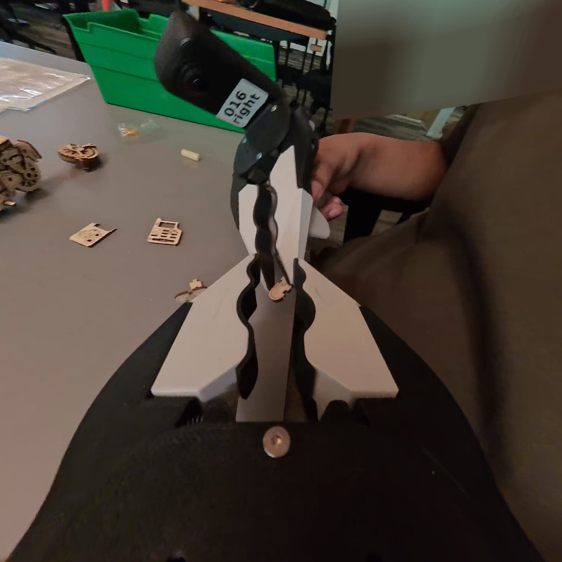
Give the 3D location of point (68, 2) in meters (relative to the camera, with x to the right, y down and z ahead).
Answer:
(-1.633, -2.137, 1.811)

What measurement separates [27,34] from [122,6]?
131.4cm

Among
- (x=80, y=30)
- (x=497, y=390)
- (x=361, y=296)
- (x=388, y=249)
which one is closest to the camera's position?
(x=497, y=390)

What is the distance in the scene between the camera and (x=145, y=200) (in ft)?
0.902

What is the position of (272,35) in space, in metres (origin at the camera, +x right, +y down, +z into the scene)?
(-0.050, -1.371, 1.315)

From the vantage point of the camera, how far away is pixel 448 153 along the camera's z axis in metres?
0.301

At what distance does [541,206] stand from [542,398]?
0.101m

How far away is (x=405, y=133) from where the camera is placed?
3.120 meters

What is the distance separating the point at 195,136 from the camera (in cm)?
39.8

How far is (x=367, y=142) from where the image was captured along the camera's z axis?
264mm

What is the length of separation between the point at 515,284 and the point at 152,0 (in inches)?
142.04

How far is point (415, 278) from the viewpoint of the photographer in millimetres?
192

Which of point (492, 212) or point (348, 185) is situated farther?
point (348, 185)

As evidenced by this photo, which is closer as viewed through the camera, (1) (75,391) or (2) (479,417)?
(2) (479,417)

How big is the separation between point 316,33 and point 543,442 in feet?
5.595

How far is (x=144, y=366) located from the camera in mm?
70

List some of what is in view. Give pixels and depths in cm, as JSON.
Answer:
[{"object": "smaller wooden assembly", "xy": [79, 155], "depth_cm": 28.0}, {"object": "green bin", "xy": [137, 76], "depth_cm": 37.7}, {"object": "grey table", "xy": [91, 304], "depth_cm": 18.6}, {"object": "partly built wooden model", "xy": [18, 170], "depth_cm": 23.0}]

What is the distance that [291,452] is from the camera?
49 mm
